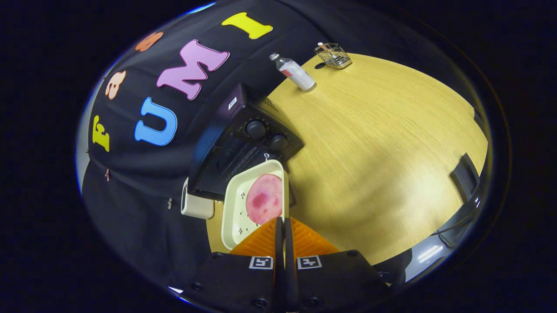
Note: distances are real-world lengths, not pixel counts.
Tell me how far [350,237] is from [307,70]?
67.8cm

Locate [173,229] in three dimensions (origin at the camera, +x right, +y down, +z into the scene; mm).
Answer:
(-660, 468, 577)

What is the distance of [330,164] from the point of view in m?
0.289

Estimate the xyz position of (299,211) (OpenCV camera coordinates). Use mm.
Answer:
(39, 128, 303)

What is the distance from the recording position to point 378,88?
24.8cm

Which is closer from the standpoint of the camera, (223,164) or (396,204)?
(396,204)

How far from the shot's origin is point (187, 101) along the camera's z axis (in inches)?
23.43

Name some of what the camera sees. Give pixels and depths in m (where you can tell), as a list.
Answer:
- wire basket (333, 55)
- table (378, 165): 0.216 m
- black toaster oven (243, 139): 0.273 m
- cream tray (237, 204)
- plastic bottle (296, 72): 0.351 m

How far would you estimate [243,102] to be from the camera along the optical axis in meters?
0.227

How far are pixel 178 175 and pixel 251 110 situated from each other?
98.3 centimetres

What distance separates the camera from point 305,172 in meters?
0.330

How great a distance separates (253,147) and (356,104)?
0.894ft

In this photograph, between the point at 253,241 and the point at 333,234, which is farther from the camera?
the point at 333,234

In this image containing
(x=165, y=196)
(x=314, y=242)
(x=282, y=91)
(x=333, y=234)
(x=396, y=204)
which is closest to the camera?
(x=314, y=242)

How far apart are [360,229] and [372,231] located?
23mm

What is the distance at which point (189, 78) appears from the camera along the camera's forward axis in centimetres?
50.9

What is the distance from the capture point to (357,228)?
8.03 inches

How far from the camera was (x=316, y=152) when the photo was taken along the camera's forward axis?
32.7 cm
